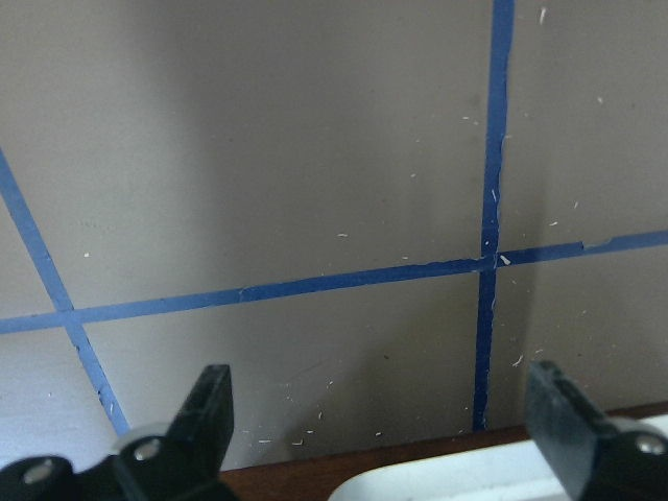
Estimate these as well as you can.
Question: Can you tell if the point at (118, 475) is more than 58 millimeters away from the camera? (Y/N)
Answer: Y

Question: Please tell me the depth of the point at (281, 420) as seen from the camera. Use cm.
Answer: The point at (281, 420) has a depth from the camera of 32.7 centimeters.

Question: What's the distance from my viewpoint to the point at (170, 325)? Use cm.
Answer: Measured from the camera, the point at (170, 325) is 28.3 centimeters away.

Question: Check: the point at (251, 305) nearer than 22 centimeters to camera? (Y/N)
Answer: N

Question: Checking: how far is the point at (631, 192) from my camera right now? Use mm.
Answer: The point at (631, 192) appears at a camera distance of 263 millimeters.

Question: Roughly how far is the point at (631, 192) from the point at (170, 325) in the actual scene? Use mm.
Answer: The point at (170, 325) lies at a distance from the point at (631, 192) of about 267 millimeters.

